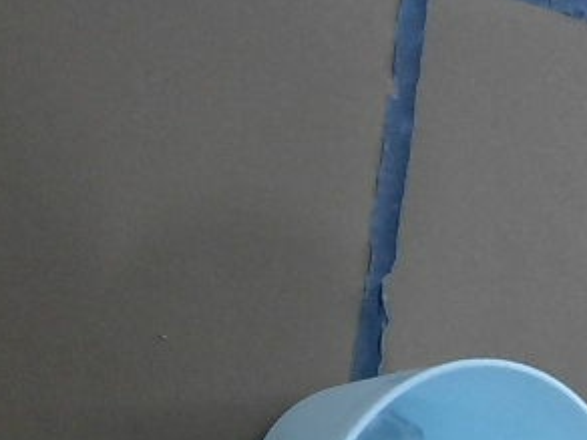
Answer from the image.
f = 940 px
What's the depth to pixel (419, 332)?
Approximately 27.8 centimetres
How far back from the lens is pixel (99, 348)?
Approximately 25.0 centimetres
How far off is pixel (312, 27) from whoever took this picture?
Approximately 27.8 centimetres
Give me the depth of pixel (83, 59).
Approximately 25.7 centimetres
Is pixel (133, 416) more than 14 centimetres from where the picture was taken? Yes or no?
Yes
How far does pixel (167, 151) lie from the point of view of this shot?
Approximately 26.1 centimetres
